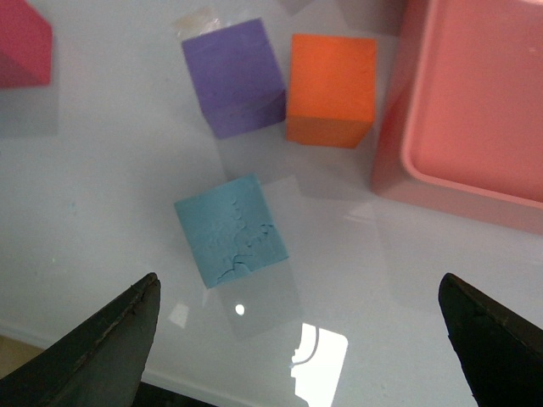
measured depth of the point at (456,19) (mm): 290
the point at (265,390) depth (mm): 262
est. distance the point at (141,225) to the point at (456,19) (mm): 323
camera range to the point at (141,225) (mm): 280
